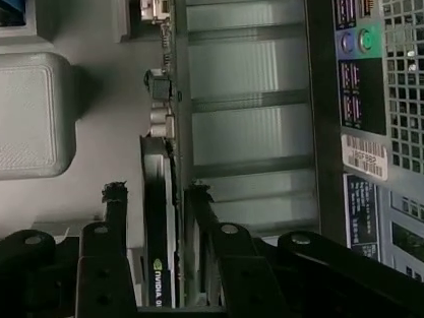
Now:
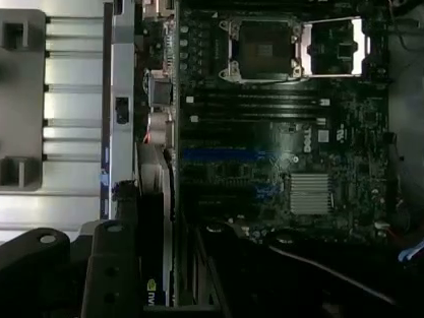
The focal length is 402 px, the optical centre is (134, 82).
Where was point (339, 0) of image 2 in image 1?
out of view
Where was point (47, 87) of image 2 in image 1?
[194, 107]
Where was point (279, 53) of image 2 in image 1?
out of view
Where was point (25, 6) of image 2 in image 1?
out of view
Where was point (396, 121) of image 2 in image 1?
out of view
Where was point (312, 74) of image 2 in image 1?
out of view
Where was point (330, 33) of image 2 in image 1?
out of view
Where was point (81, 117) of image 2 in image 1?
[265, 157]
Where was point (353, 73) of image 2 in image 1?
out of view
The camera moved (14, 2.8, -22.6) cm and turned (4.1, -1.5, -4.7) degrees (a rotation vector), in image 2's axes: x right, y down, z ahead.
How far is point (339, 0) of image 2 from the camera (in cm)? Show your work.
In image 1: out of view, so can't triangulate
Estimated depth ≈ 45.2 cm
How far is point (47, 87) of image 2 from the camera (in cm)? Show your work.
In image 1: (194, 107)
Lens distortion: small
With the camera's turn undone = (194, 107) rotated by (-4.1, 1.5, 4.7) degrees = (202, 142)
Parallax in x = 202 − 47 = 155 px
Pixels from centre = 202 − 134 = 68 px
Depth = (focal length × move right − pixels from centre × move ahead) / parallax = (402 × 14 − 68 × (-22.6)) / 155 = (5628 − (-1536.8)) / 155 = 7164.8 / 155 = 46.2 cm
